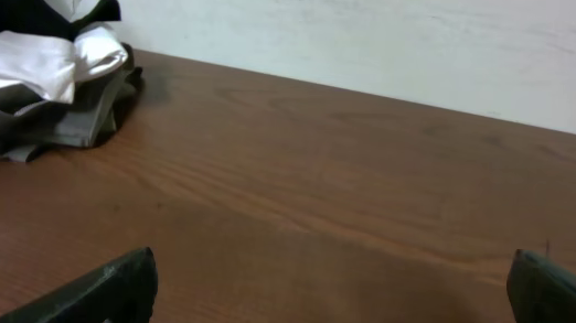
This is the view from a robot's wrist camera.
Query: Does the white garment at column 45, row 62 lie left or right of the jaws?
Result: left
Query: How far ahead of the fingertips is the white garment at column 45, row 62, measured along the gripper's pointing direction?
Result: 0.308 m
